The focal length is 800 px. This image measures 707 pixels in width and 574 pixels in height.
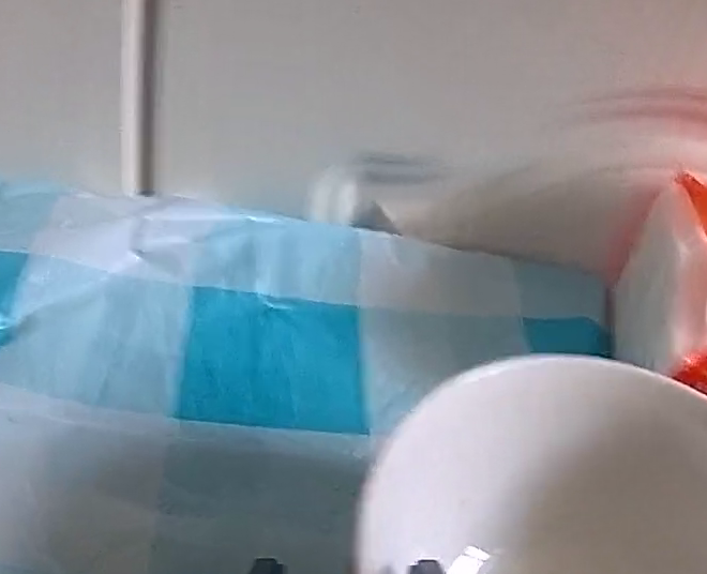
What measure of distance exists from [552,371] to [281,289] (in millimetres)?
112

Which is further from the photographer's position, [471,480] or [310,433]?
[310,433]

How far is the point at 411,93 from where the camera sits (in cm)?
25.9

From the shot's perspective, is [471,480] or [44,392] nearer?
[471,480]

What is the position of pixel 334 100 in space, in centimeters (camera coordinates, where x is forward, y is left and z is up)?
(26.1, 0.6, 6.2)

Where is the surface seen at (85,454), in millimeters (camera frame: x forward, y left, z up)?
(196, 70, -42)

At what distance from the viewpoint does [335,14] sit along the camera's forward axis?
24.1cm

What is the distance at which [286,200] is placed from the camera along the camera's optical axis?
0.933 ft

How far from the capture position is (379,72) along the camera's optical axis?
0.254 meters

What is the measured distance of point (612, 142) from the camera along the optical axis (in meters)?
0.268

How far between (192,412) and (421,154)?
4.74 inches

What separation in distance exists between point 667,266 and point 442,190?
0.285 ft

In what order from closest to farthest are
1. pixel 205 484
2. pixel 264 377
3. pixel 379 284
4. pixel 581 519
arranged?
1. pixel 581 519
2. pixel 205 484
3. pixel 264 377
4. pixel 379 284

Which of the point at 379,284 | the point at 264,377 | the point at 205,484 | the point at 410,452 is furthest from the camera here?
the point at 379,284

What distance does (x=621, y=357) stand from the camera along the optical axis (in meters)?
0.259

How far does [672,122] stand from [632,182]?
0.027 metres

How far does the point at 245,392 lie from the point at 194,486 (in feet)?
0.119

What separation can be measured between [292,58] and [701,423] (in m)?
0.165

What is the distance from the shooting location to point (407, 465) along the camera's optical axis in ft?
0.496

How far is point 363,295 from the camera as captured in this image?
26.2cm

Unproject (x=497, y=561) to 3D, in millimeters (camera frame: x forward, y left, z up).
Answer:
(173, -33, -62)

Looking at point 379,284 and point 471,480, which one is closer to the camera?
point 471,480

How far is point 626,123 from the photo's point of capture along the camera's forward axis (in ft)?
0.861
